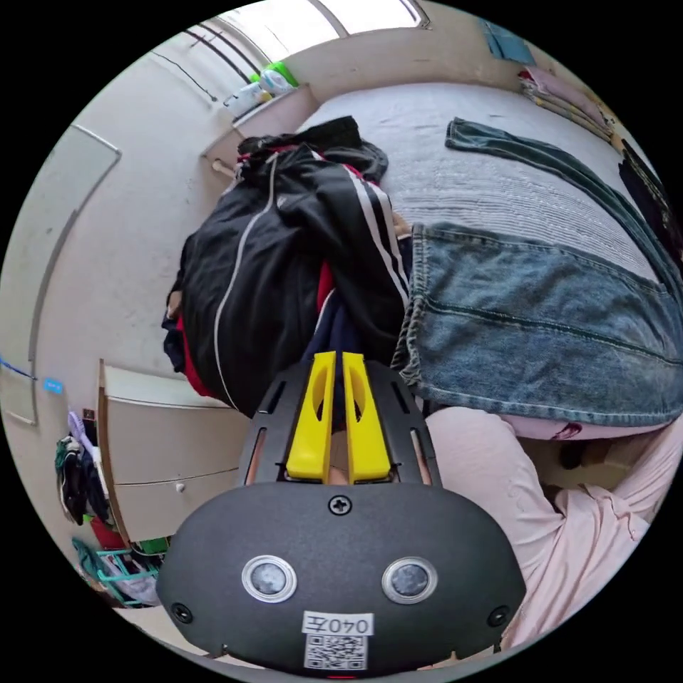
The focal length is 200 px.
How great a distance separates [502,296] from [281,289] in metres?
0.310

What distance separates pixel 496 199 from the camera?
263 mm

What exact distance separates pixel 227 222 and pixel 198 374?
349 millimetres

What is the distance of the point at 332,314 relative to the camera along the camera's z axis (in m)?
0.260

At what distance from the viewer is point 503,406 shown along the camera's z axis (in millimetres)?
205

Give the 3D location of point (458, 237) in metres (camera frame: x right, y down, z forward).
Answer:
(0.183, -0.165, 0.262)

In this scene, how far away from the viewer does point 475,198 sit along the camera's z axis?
0.282 metres

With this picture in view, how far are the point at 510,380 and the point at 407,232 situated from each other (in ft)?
0.858

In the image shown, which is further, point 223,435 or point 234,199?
point 223,435

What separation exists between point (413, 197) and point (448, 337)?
304mm

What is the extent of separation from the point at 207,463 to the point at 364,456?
92.2cm

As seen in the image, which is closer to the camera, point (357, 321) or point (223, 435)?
point (357, 321)

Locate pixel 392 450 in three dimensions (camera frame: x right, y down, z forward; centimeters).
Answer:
(1.9, 4.0, 6.5)

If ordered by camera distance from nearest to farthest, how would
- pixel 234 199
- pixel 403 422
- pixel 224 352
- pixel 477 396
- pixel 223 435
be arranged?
pixel 403 422
pixel 477 396
pixel 224 352
pixel 234 199
pixel 223 435

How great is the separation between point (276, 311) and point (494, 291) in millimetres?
307

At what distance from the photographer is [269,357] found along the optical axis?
261mm

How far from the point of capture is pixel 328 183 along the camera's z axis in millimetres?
249

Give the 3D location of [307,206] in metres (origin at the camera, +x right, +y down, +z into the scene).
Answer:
(-0.050, -0.199, 0.256)

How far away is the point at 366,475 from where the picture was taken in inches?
2.32

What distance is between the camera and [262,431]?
0.073 m

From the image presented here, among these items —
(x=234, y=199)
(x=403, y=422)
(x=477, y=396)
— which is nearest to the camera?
(x=403, y=422)

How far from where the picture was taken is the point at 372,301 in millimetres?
246

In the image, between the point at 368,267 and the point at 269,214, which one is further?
the point at 269,214
